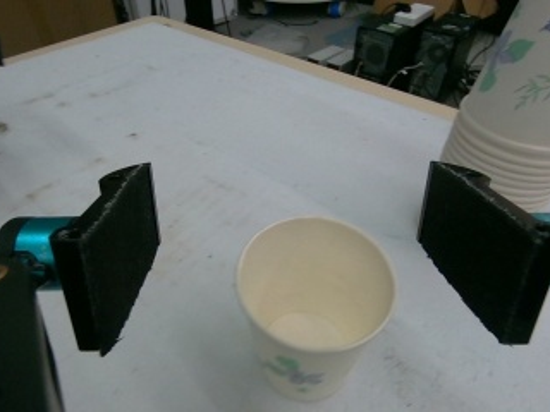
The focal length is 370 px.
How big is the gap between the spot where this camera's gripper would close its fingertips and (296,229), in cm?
8.1

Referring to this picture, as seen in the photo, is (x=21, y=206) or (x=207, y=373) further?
(x=21, y=206)

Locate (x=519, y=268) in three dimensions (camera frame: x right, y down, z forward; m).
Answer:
(0.047, 0.012, 0.074)

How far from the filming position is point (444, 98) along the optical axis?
5.918 feet

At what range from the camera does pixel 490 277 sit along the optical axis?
8.2 centimetres

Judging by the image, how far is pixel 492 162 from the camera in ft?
0.731

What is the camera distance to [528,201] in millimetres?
230

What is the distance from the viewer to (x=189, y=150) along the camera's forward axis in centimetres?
37.4

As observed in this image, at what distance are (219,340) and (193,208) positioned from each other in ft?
0.398

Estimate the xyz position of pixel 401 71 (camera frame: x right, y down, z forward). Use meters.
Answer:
(0.535, -0.574, 1.604)

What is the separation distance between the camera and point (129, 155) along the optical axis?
366mm

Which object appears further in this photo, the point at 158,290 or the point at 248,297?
the point at 158,290

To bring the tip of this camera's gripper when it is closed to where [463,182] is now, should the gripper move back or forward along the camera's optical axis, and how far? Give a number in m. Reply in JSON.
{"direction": "back", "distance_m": 0.020}

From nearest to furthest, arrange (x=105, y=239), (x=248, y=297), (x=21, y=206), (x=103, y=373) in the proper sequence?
(x=105, y=239), (x=248, y=297), (x=103, y=373), (x=21, y=206)

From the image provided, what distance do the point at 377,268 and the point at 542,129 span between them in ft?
0.383

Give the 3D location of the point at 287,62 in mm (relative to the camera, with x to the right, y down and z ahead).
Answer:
(18, -208, 542)

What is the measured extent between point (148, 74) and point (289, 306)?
40.6 centimetres

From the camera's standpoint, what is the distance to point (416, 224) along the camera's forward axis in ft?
0.995

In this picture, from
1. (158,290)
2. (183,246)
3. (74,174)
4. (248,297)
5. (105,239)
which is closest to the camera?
(105,239)

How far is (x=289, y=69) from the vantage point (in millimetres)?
520

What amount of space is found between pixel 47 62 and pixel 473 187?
2.030 ft

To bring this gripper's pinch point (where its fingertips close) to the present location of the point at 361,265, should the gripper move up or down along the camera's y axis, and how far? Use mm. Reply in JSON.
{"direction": "down", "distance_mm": 24}

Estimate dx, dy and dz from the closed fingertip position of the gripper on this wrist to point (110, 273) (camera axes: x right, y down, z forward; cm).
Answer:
(-3.9, 0.8, -3.5)

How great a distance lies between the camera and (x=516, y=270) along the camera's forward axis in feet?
0.245

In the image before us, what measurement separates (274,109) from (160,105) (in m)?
0.136

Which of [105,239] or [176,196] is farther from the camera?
[176,196]

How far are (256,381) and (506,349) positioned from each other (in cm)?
15.1
